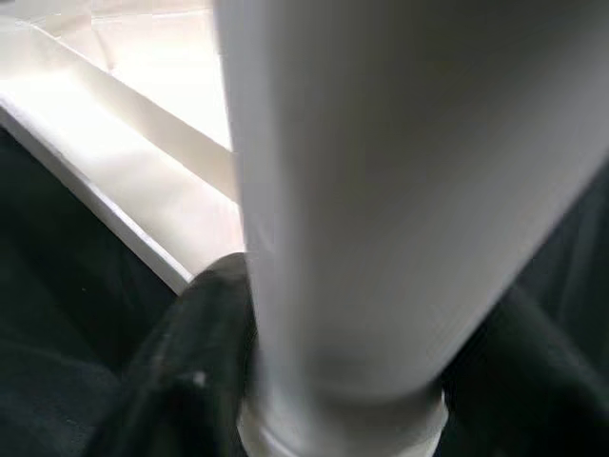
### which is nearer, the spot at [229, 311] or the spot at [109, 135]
Looks like the spot at [229, 311].

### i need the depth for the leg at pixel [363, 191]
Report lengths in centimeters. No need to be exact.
Its depth is about 5 cm.

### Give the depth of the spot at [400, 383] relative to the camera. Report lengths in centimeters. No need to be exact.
The camera is 6 cm from the spot at [400, 383].

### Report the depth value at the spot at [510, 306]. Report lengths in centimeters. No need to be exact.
6 cm or so.

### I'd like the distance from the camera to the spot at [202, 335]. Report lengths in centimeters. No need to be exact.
The spot at [202, 335] sits about 6 cm away.

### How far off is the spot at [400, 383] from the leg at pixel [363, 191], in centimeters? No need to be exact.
Approximately 3 cm.

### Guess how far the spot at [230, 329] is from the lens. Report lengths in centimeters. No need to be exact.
Somewhere near 6 cm.

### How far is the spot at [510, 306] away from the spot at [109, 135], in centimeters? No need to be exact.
Just about 24 cm.

